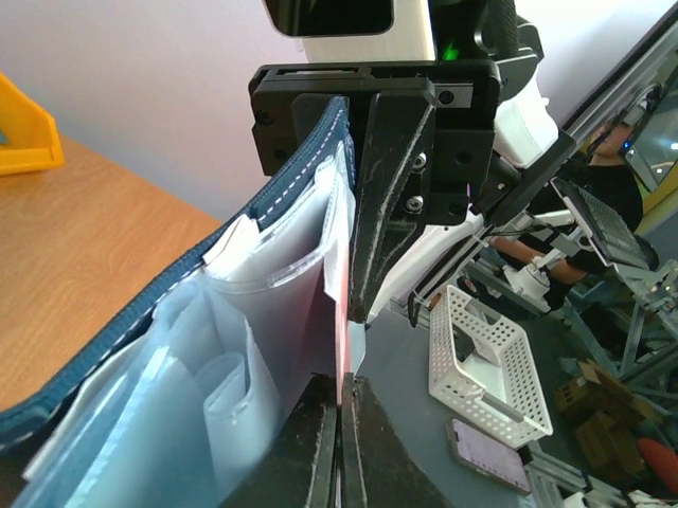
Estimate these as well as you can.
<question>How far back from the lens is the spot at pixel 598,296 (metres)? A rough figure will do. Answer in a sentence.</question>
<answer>Seen from the camera, the spot at pixel 598,296 lies at a depth of 3.82 metres.</answer>
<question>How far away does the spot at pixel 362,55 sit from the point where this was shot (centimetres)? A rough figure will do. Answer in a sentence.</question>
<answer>The distance between the lens and the spot at pixel 362,55 is 17 centimetres.</answer>
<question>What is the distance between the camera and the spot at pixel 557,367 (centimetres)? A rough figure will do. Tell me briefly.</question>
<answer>The depth of the spot at pixel 557,367 is 301 centimetres.</answer>
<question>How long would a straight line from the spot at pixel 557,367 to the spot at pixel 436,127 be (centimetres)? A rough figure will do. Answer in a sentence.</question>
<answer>The real-world distance between the spot at pixel 557,367 and the spot at pixel 436,127 is approximately 338 centimetres.</answer>
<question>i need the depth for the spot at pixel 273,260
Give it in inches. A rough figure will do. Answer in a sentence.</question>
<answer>The spot at pixel 273,260 appears at a camera distance of 3 inches.</answer>
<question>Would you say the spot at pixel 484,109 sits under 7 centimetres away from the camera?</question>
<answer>No</answer>
